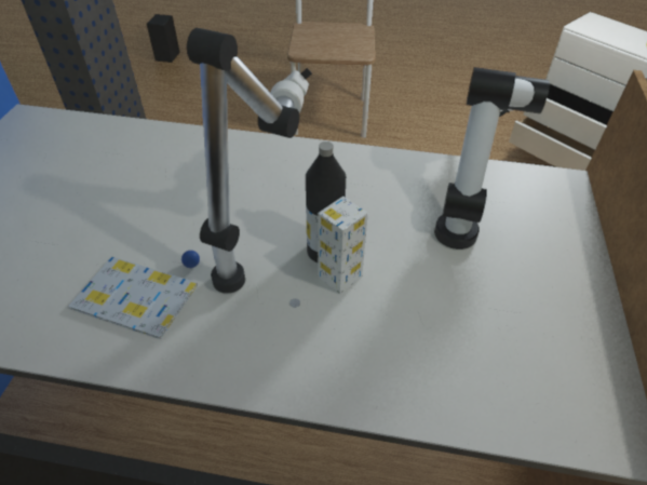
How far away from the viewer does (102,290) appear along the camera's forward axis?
1165mm

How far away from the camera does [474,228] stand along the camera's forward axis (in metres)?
1.272

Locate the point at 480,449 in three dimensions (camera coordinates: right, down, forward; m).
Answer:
(0.284, 0.376, 0.928)

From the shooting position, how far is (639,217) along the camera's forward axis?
3.704 ft

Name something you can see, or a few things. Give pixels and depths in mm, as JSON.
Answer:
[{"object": "book", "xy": [134, 297], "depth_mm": 1151}, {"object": "box", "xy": [341, 243], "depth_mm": 1052}]

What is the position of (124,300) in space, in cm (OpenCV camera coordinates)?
(-43.8, 12.9, 114.5)

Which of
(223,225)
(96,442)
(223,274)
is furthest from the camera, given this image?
(96,442)

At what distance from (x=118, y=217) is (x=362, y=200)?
2.092 feet

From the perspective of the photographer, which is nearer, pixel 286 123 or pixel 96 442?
pixel 286 123

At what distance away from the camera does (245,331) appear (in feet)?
3.618

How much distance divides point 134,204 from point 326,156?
0.611 m

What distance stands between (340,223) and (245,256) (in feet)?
1.038

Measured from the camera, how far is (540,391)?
100.8cm

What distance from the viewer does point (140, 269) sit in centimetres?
120.8

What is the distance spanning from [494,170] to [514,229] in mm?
243

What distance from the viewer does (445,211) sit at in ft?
3.953

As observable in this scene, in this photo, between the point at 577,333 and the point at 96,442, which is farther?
the point at 96,442

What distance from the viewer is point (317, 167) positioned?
105.9 cm
